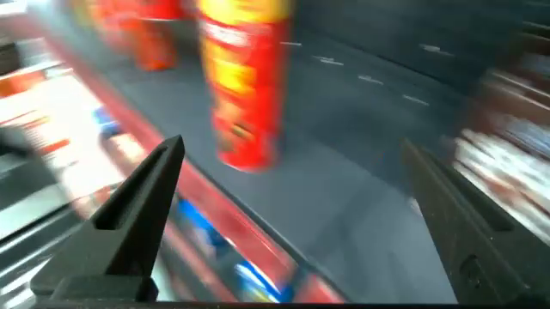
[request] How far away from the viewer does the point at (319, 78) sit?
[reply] About 46.1 cm.
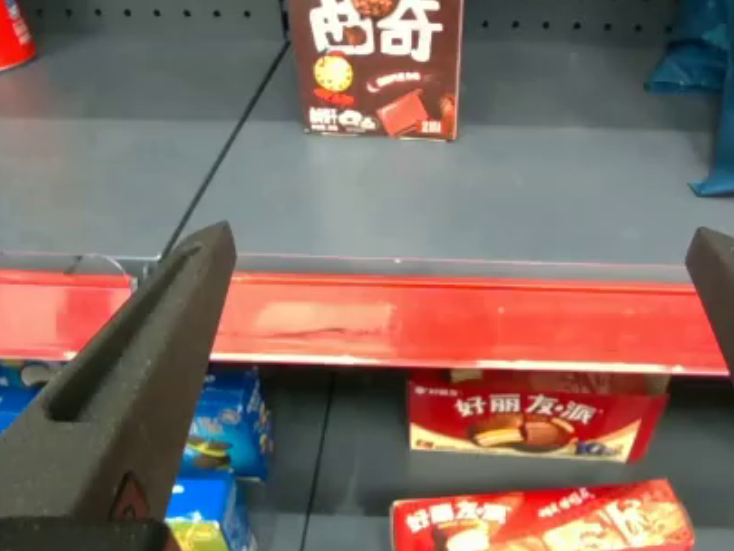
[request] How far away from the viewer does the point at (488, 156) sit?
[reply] About 32.9 cm.
